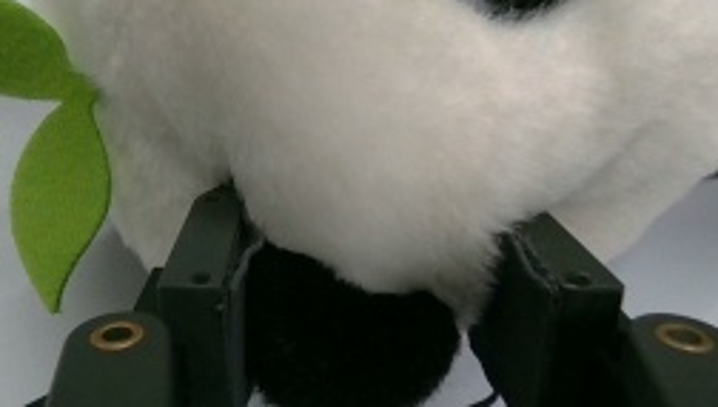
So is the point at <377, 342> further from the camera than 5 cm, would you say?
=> yes
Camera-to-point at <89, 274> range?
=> Estimated at 12.8 cm.
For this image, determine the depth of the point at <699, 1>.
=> Estimated at 9.5 cm.
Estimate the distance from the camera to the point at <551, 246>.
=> I'd say 8.0 cm.
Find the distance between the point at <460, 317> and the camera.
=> That's 9.1 cm.
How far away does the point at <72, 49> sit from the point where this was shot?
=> I'd estimate 9.7 cm.
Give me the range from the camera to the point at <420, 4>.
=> The camera is 8.9 cm from the point at <420, 4>.
